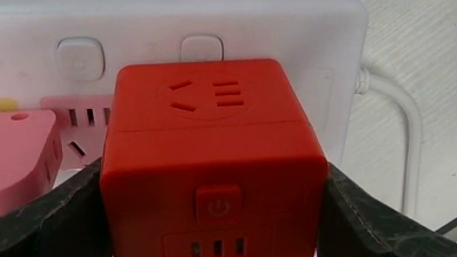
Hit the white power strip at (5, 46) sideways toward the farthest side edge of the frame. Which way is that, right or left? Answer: right
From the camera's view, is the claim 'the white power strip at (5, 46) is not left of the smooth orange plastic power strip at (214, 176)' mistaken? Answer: yes
